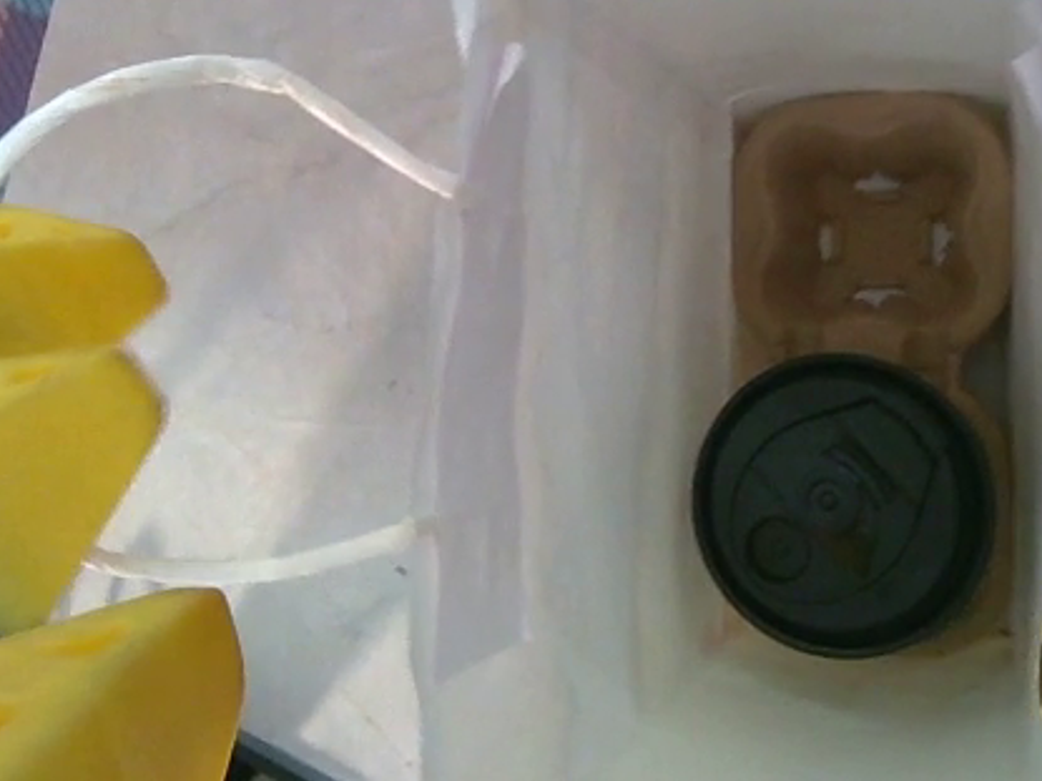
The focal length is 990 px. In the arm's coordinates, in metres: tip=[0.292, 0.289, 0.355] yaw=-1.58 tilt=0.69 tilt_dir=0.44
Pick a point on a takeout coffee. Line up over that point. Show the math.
Takeout coffee: pixel (847, 506)
Spot straight below the gripper: (874, 489)
Offset right in the picture ≈ -0.007 m
Offset up in the picture ≈ -0.004 m
Picture right, in the arm's axes = (cos(yaw), sin(yaw)) = (cos(-1.58), sin(-1.58)) = (-0.009, -1.000)
Picture up, in the arm's axes = (-sin(yaw), cos(yaw)) = (1.000, -0.009)
Move = offset right · picture right + offset up · picture up = -0.007 · (-0.009, -1.000) + (-0.004) · (1.000, -0.009) = (-0.004, 0.007) m
Target = tip + move = (0.292, 0.289) + (-0.004, 0.007) = (0.288, 0.296) m
Distance to move = √((-0.004)² + 0.007²) = 0.008 m
Lined up to begin with (within 0.02 m)? 0.008 < 0.02, so yes
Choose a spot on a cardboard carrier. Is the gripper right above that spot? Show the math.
Cardboard carrier: pixel (872, 199)
Spot straight below the gripper: (874, 489)
Offset right in the picture ≈ -0.010 m
Offset up in the picture ≈ 0.113 m
Picture right, in the arm's axes = (cos(yaw), sin(yaw)) = (cos(-1.58), sin(-1.58)) = (-0.009, -1.000)
Picture up, in the arm's axes = (-sin(yaw), cos(yaw)) = (1.000, -0.009)
Move = offset right · picture right + offset up · picture up = -0.010 · (-0.009, -1.000) + 0.113 · (1.000, -0.009) = (0.113, 0.009) m
Target = tip + move = (0.292, 0.289) + (0.113, 0.009) = (0.405, 0.298) m
Distance to move = √(0.113² + 0.009²) = 0.113 m
Lined up (within 0.02 m)? 0.113 ≥ 0.02, so no
